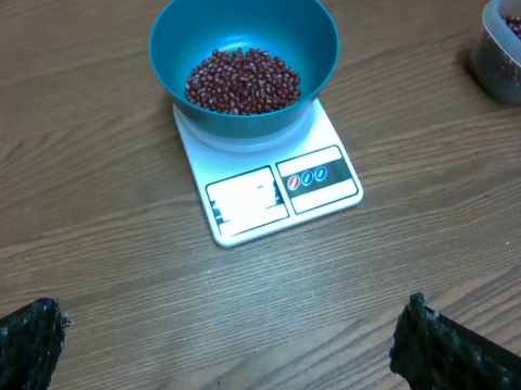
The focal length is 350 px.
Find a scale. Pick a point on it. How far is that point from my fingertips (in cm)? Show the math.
Where the fingertips would meet: at (231, 320), depth ≈ 9.5 cm
Scale: at (275, 179), depth ≈ 34.5 cm
Ahead = object depth - fingertip depth = 34.5 - 9.5 = 25.0 cm
Right of the fingertips ≈ 4.0 cm
Down from the fingertips ≈ -4.9 cm
Straight-line distance = sqrt(ahead^2 + right^2 + down^2) = sqrt(25.0^2 + 4.0^2 + (-4.9)^2) = 25.8 cm
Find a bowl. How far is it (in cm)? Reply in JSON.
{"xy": [285, 26], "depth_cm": 36.3}
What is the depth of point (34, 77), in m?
0.429
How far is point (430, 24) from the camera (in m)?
0.455
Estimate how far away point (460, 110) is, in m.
0.400
